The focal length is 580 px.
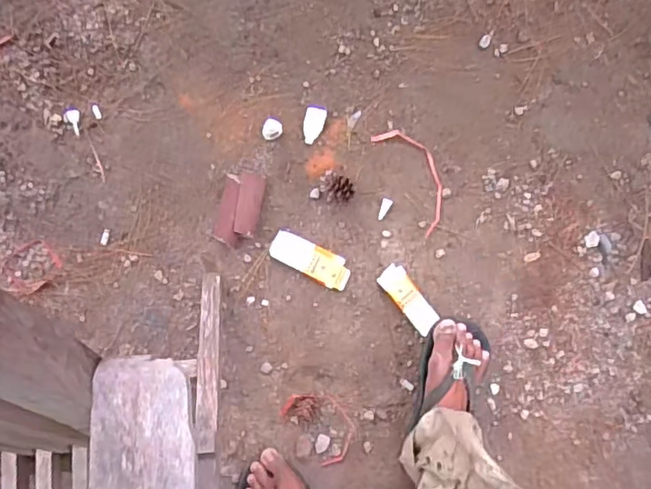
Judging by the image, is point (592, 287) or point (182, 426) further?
point (592, 287)

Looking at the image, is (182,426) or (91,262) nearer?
(182,426)

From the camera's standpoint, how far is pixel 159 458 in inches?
13.22

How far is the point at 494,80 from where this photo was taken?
0.988m

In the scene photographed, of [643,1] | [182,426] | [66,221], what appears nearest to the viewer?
[182,426]

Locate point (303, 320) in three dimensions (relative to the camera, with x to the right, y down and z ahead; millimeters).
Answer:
(-37, 126, 955)

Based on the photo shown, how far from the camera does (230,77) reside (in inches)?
37.24

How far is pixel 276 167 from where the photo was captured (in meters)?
0.952

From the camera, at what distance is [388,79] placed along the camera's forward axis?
0.975m

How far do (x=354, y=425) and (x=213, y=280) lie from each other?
0.335 meters

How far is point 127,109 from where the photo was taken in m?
0.940

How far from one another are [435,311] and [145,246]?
481 millimetres

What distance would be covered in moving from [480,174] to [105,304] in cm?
65.7

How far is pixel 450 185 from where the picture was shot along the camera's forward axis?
3.209 feet

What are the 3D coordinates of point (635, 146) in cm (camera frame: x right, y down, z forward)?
(53.8, -17.0, 100.1)

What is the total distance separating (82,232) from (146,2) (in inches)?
15.54

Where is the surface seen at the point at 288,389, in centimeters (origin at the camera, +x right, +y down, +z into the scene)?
(-6.1, 24.0, 95.3)

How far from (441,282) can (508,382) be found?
0.208 m

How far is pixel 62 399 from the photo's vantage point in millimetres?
307

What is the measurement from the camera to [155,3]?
0.952 metres

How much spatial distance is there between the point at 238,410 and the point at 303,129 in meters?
0.476

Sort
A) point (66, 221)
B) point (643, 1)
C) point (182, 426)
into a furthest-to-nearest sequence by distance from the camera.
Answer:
point (643, 1)
point (66, 221)
point (182, 426)

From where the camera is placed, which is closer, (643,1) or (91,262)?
(91,262)
